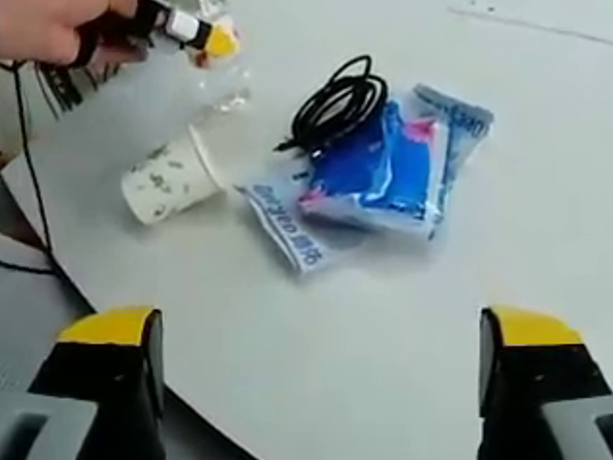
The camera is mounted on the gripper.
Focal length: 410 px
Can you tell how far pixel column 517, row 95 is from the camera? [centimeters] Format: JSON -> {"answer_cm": 36.4}
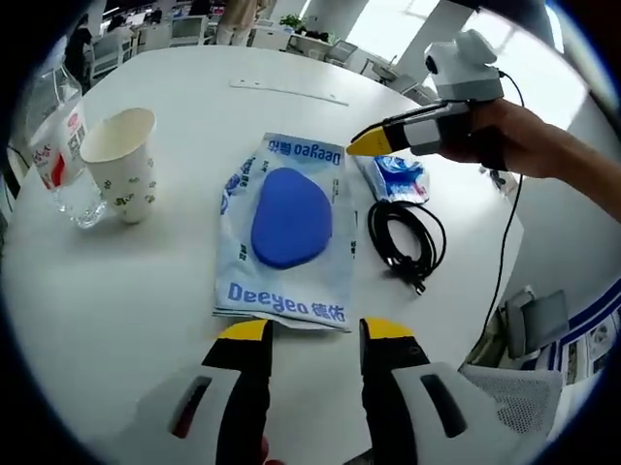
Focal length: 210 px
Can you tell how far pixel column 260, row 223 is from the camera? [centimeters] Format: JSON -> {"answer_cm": 16.6}
